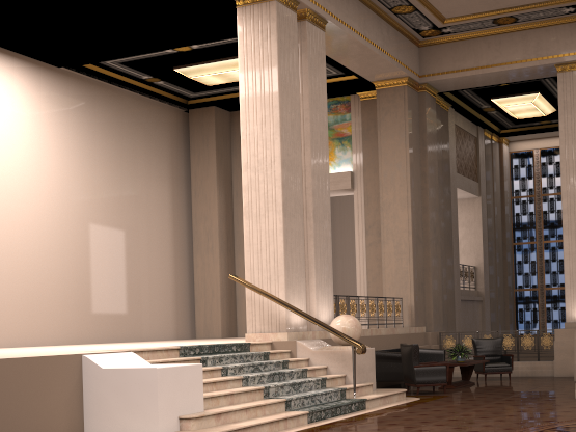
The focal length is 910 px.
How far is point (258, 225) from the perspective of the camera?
14.3 meters

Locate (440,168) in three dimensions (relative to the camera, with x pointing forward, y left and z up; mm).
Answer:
(21057, -3509, 1081)

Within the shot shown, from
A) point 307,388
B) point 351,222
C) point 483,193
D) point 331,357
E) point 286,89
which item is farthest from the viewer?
point 351,222

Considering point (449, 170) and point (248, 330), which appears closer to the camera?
point (248, 330)

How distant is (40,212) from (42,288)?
4.67ft

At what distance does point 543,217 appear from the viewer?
84.9ft

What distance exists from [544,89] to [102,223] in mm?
10486

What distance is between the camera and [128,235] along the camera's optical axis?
19879mm

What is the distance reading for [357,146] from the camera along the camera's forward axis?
817 inches

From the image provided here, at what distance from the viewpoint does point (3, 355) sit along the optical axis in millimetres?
9854

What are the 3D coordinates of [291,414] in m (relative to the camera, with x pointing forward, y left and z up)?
(10.50, -0.03, -2.31)

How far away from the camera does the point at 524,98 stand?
71.2ft

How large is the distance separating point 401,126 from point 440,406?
8412mm

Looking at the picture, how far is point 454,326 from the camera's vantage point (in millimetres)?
21253

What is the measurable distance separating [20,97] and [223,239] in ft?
19.5

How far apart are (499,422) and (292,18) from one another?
760cm

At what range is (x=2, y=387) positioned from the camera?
8.48 m

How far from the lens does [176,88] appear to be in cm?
2077

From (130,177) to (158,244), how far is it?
1679mm

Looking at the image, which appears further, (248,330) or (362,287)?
(362,287)

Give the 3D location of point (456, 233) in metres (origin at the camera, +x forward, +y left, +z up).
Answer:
(21.94, -4.06, -0.41)

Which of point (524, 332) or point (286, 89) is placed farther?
point (524, 332)

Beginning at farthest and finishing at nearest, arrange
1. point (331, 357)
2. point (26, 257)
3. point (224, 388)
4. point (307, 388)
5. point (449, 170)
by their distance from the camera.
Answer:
point (449, 170), point (26, 257), point (331, 357), point (307, 388), point (224, 388)
